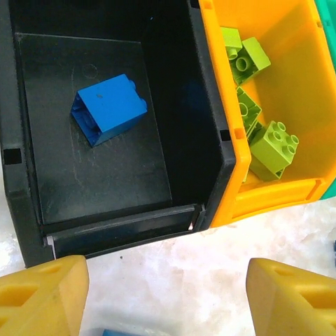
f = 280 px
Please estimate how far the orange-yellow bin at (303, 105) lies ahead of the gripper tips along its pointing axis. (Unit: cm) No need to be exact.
17
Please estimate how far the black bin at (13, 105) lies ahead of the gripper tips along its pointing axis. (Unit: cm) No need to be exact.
5
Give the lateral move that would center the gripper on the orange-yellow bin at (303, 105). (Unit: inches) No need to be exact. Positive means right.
5
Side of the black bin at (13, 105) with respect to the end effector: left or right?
left
